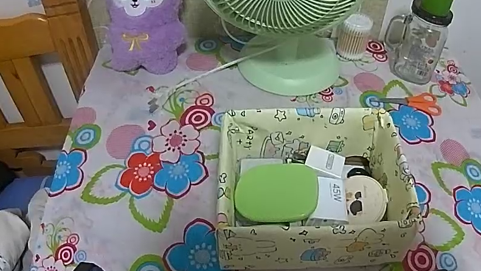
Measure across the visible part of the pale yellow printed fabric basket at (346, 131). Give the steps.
Actual size ≈ 17.6 cm
Opposite edges: (319, 108), (319, 266)
Size in the image = 266 - 108 = 158 px
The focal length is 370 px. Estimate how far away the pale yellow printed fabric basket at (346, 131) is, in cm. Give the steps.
Distance from the camera = focal length * actual size / size in the image = 370 * 17.6 / 158 = 41.2 cm
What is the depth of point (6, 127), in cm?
76.4
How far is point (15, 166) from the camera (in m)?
0.863
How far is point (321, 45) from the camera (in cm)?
63.4
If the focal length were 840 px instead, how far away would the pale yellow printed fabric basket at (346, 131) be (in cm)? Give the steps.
Distance from the camera = focal length * actual size / size in the image = 840 * 17.6 / 158 = 93.6 cm
